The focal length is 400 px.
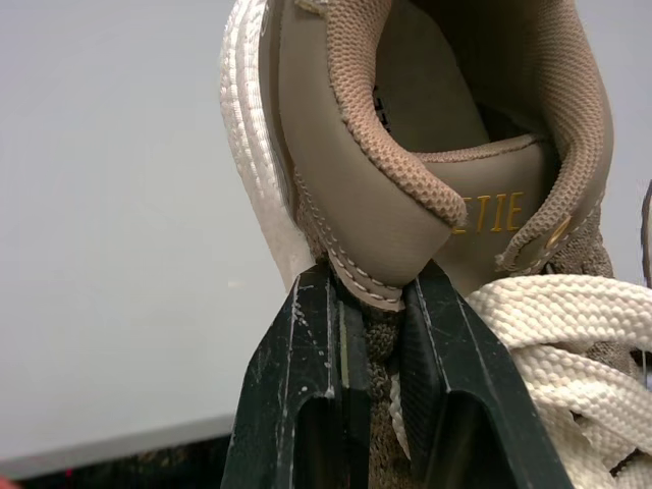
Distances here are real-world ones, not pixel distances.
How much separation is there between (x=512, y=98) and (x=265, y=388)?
91mm

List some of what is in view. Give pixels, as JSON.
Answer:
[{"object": "tan shoe", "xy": [408, 153]}]

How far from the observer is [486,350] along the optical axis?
64mm

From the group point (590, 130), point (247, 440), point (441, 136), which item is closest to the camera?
point (247, 440)

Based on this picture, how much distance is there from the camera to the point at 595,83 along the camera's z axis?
0.08 meters

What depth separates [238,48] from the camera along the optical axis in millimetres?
112

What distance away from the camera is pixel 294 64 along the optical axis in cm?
7.4

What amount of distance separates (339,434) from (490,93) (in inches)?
3.70

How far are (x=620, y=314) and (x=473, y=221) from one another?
1.29 inches

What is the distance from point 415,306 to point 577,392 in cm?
3.7

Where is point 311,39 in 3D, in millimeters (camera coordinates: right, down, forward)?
(-3, -36, 71)

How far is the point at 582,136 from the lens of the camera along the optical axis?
80mm

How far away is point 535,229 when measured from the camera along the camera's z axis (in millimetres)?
80

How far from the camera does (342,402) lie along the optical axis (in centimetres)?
6.1

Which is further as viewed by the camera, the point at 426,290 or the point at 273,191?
the point at 273,191

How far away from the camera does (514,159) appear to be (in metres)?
0.08

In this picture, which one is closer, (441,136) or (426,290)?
(426,290)

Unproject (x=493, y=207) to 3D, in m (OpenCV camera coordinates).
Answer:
(0.035, -0.007, 0.084)
